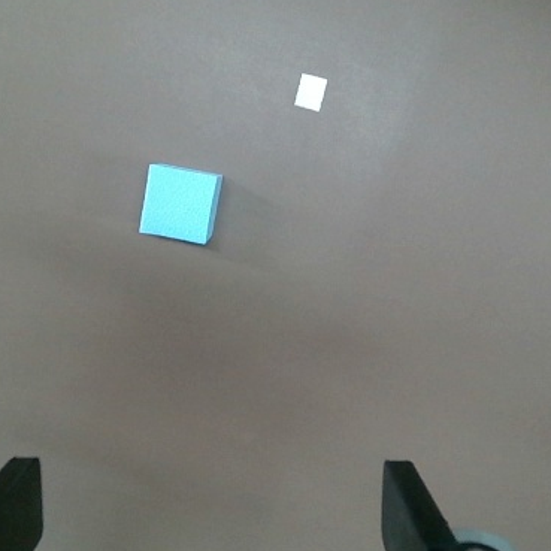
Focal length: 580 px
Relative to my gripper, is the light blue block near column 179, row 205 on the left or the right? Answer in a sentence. With respect to the fingers, the light blue block near column 179, row 205 is located on the left.
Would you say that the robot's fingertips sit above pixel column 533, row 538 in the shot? Yes.
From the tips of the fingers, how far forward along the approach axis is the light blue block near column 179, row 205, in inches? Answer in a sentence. Measured along the approach axis, the fingertips are short of the light blue block near column 179, row 205 by 13.5 in.
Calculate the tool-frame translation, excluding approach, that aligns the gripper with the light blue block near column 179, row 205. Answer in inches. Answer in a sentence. The in-plane displacement from the gripper axis to the light blue block near column 179, row 205 amounts to 2.0 in to the left and 2.9 in up.
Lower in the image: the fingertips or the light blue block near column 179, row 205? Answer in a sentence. In the image, the fingertips appear lower than the light blue block near column 179, row 205.
